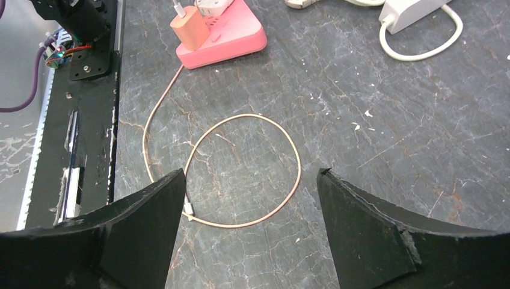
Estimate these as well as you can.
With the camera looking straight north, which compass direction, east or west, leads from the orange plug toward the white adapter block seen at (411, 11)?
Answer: East.
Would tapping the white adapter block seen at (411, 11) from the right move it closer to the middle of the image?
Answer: Yes.
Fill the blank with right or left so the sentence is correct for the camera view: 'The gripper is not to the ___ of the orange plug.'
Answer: Left.
